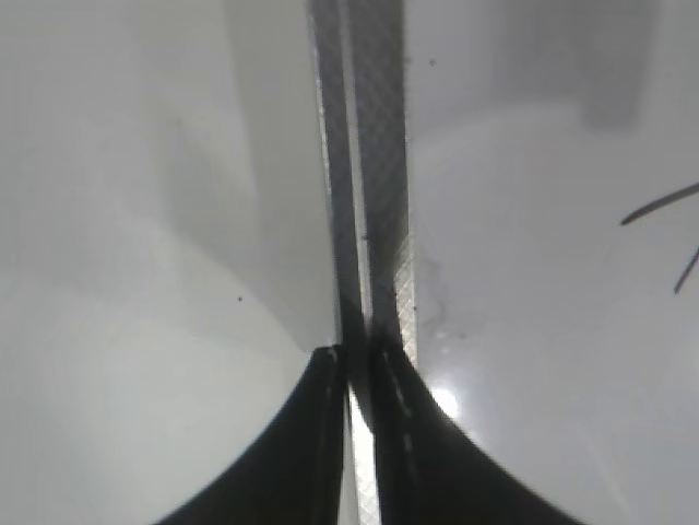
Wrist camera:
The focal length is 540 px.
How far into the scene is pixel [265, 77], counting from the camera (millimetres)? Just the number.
101
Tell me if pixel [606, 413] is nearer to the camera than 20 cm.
Yep.
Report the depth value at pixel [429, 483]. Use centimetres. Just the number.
6.9
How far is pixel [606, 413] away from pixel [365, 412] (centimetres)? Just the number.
5.9
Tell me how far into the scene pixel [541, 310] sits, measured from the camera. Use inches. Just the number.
4.8
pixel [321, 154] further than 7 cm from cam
Yep.
